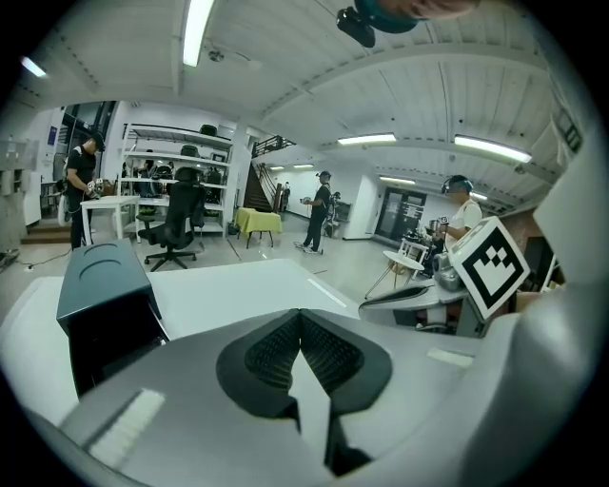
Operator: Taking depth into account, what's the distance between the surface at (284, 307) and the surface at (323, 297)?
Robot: 0.4 feet.
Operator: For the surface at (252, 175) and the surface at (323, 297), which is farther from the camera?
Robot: The surface at (252, 175).
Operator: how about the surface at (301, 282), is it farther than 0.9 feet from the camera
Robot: Yes.
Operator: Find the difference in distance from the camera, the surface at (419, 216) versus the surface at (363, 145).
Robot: 6.3 feet.
